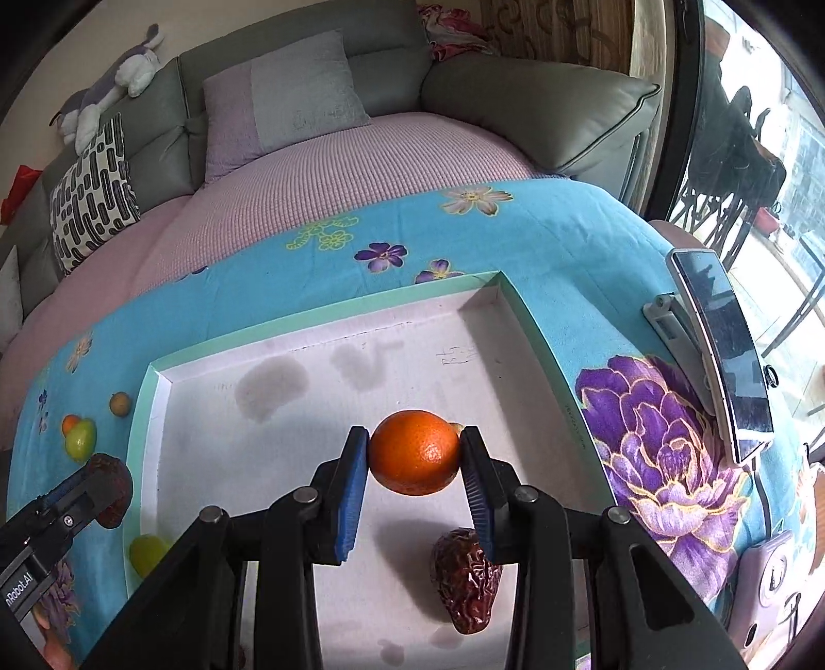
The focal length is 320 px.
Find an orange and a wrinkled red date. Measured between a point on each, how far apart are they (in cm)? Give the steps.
Orange: pixel (413, 447), depth: about 10.5 cm
Wrinkled red date: pixel (465, 580), depth: about 10.6 cm
Offset across the image: about 6.6 cm
Depth offset = 10.6 - 10.5 = 0.1 cm
Distance = sqrt(offset across the image^2 + depth offset^2) = sqrt(6.6^2 + 0.1^2) = 6.6 cm
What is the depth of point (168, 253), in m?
0.380
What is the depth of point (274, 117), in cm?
49.1
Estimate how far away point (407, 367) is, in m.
0.202
